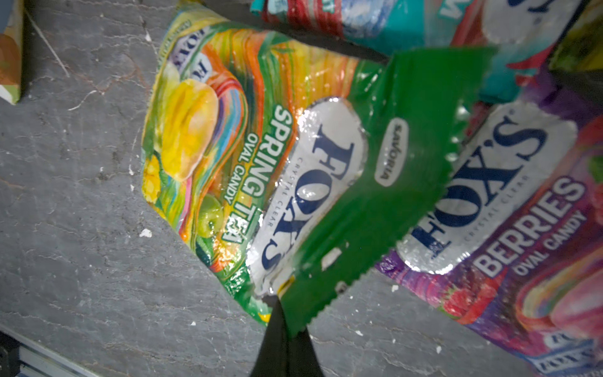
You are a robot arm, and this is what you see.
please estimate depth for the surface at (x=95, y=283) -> ~0.209 m
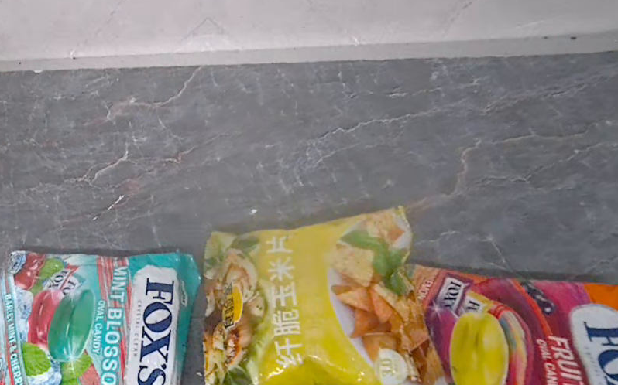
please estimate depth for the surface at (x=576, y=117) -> ~0.529 m
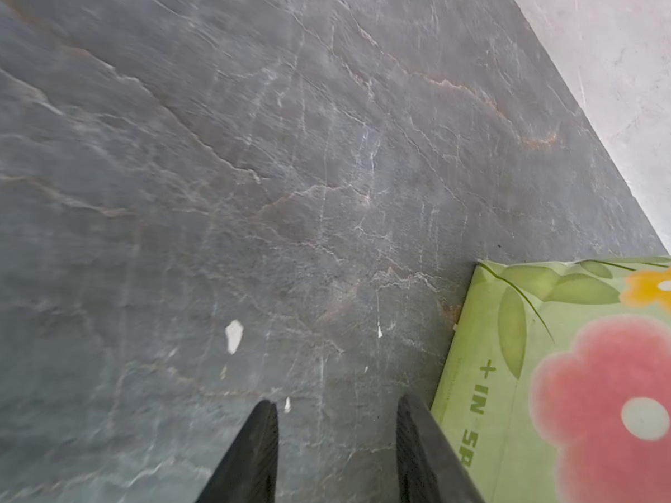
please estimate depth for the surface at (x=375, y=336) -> ~0.181 m
